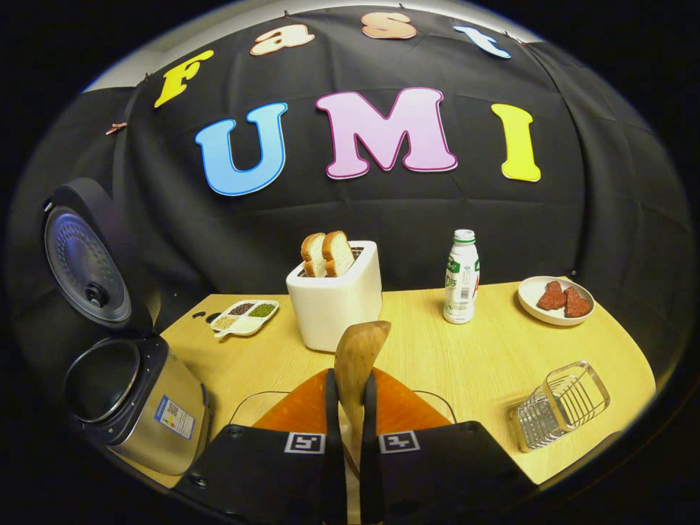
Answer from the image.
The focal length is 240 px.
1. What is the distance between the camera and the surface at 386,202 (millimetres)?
approximately 614 millimetres
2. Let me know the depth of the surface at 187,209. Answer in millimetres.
approximately 600 millimetres
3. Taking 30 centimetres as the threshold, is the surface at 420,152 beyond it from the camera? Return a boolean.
true
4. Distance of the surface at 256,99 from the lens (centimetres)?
approximately 50.4 centimetres
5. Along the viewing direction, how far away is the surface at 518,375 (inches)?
approximately 10.1 inches
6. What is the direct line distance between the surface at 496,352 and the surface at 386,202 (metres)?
approximately 0.490 metres
